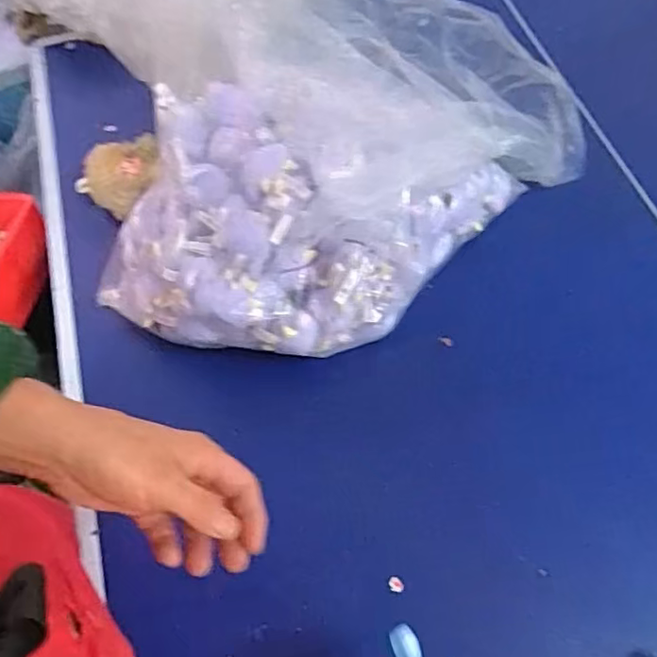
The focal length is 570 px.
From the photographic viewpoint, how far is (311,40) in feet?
2.14

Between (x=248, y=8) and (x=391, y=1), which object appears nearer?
(x=248, y=8)

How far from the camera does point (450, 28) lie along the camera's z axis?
740 millimetres

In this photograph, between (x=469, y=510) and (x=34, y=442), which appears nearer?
(x=34, y=442)

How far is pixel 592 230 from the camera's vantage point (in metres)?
0.68

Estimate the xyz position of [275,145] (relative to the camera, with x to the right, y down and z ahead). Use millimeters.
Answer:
(-53, -192, 635)

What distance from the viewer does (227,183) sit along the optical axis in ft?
2.19

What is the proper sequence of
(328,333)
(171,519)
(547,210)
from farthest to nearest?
(547,210), (328,333), (171,519)

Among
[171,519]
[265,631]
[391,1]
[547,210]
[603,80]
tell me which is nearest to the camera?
[171,519]

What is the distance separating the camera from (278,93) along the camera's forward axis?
0.66m

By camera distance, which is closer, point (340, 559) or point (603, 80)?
point (340, 559)

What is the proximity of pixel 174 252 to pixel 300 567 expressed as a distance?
35.1 cm

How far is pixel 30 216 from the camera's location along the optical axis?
94.3 cm

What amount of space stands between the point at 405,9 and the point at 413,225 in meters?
0.37

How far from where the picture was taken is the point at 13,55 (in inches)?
41.91

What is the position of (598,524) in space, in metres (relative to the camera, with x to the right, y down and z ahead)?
(0.278, 0.201, 0.549)

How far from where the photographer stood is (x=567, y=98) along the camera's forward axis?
0.65 metres

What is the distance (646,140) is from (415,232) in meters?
0.52

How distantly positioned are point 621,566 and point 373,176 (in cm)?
45.4

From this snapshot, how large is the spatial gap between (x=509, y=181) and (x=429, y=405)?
1.004ft

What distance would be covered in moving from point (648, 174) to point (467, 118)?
0.42 metres

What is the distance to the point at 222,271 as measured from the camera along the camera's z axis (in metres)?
0.60

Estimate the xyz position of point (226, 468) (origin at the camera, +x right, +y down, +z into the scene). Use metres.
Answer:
(-0.061, 0.087, 0.353)
